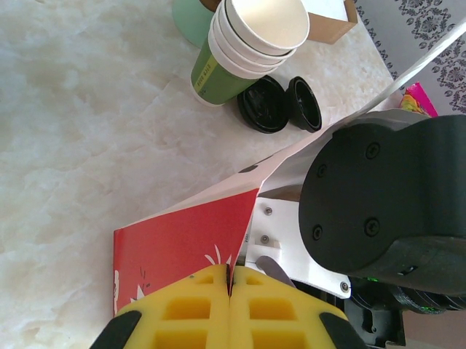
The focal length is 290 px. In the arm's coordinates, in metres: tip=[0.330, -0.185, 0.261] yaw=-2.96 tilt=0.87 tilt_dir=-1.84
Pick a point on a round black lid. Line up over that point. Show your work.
Round black lid: at (263, 103)
Going straight down, the gripper lands at: (124, 269)
Offset right in the picture ≈ 0.168 m
Offset up in the picture ≈ 0.236 m
Picture right, in the arm's axes = (cos(yaw), sin(yaw)) = (cos(-2.96), sin(-2.96)) = (-0.984, -0.181)
Picture up, in the arm's axes = (-sin(yaw), cos(yaw)) = (0.181, -0.984)
Move = offset right × picture right + offset up × picture up = 0.168 × (-0.984, -0.181) + 0.236 × (0.181, -0.984) = (-0.123, -0.263) m
Target = tip + move = (0.330, -0.185) + (-0.123, -0.263) = (0.207, -0.448) m
Length of the move = √((-0.123)² + (-0.263)²) = 0.290 m
Lined up already (within 0.02 m)? 0.290 ≥ 0.02, so no
